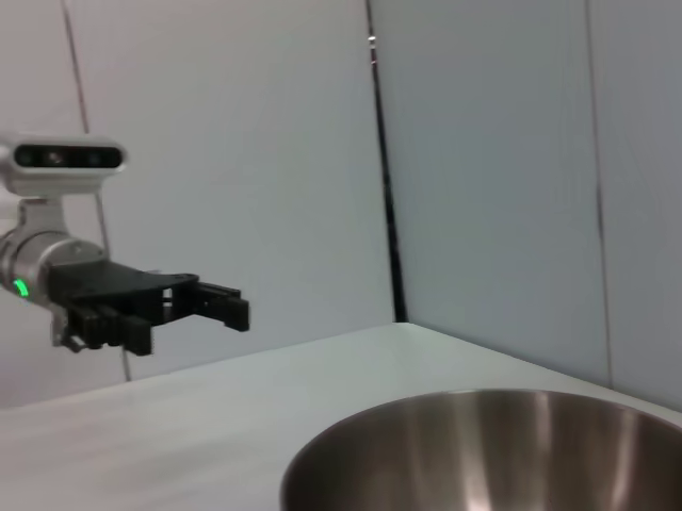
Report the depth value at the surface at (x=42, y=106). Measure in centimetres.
78.7 cm.
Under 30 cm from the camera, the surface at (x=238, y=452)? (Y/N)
N.
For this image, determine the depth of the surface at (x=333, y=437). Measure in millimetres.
393 mm.
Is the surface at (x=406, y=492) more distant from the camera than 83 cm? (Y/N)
N.
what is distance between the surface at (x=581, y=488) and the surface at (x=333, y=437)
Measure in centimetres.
15.1 cm.
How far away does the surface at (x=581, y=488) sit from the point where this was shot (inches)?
15.3 in.
